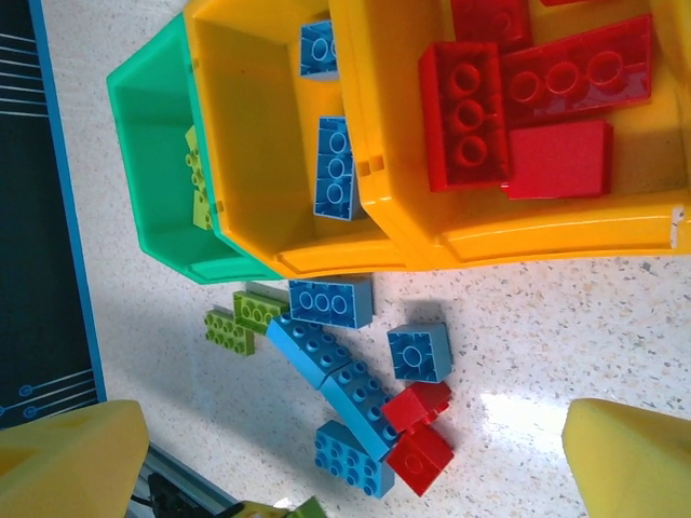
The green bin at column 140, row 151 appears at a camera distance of 0.342 m.
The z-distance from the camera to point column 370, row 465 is 0.300 m.
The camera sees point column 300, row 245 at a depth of 0.286 m.
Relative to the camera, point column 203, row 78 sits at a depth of 0.255 m.
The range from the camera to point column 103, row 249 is 0.595 m.
